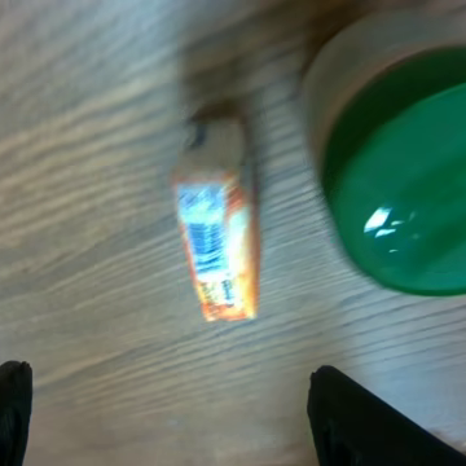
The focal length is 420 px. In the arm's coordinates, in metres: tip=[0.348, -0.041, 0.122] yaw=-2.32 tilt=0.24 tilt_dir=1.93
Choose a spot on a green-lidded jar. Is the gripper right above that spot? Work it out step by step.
Green-lidded jar: pixel (449, 127)
Where the gripper would land: (196, 206)
Gap right in the picture: about 0.059 m
Gap up in the picture: about 0.047 m
Picture right, in the arm's axes = (cos(yaw), sin(yaw)) = (cos(-2.32), sin(-2.32)) = (-0.681, -0.732)
Picture up, in the arm's axes = (-sin(yaw), cos(yaw)) = (0.732, -0.681)
Move = gap right * picture right + gap up * picture up = 0.059 * (-0.681, -0.732) + 0.047 * (0.732, -0.681) = (-0.006, -0.075) m
New position = tip + move = (0.348, -0.041) + (-0.006, -0.075) = (0.342, -0.116) m
Length of the move = sqrt((-0.006)^2 + (-0.075)^2) = 0.075 m
Lined up (within 0.02 m)? 0.075 >= 0.02, so no
